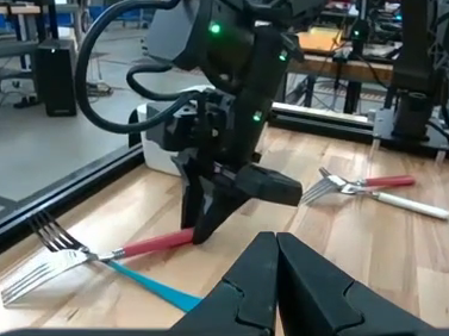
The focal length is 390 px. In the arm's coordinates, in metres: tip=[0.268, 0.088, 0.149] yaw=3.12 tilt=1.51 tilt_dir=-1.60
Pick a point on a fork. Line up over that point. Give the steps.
Fork: at (67, 255)
Going straight down, the gripper lands: below the image
Offset right in the image ≈ -0.162 m
Offset up in the image ≈ 0.205 m
Image right, in the arm's axes = (cos(yaw), sin(yaw)) = (cos(3.12), sin(3.12)) = (-1.000, 0.022)
Image up, in the arm's axes = (-sin(yaw), cos(yaw)) = (-0.022, -1.000)
Move = offset right * image right + offset up * image up = -0.162 * (-1.000, 0.022) + 0.205 * (-0.022, -1.000) = (0.157, -0.209) m
Target = tip + move = (0.268, 0.088) + (0.157, -0.209) = (0.425, -0.121) m
Distance to move = sqrt(0.157^2 + (-0.209)^2) = 0.261 m
Lined up before moving (within 0.02 m)? 0.261 >= 0.02, so no
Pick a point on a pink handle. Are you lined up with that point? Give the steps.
Pink handle: at (178, 238)
Going straight down, the gripper lands: below the image
Offset right in the image ≈ -0.065 m
Offset up in the image ≈ 0.235 m
Image right, in the arm's axes = (cos(yaw), sin(yaw)) = (cos(3.12), sin(3.12)) = (-1.000, 0.022)
Image up, in the arm's axes = (-sin(yaw), cos(yaw)) = (-0.022, -1.000)
Move = offset right * image right + offset up * image up = -0.065 * (-1.000, 0.022) + 0.235 * (-0.022, -1.000) = (0.060, -0.236) m
Target = tip + move = (0.268, 0.088) + (0.060, -0.236) = (0.328, -0.148) m
Distance to move = sqrt(0.060^2 + (-0.236)^2) = 0.244 m
Lined up (within 0.02 m)? 0.244 >= 0.02, so no
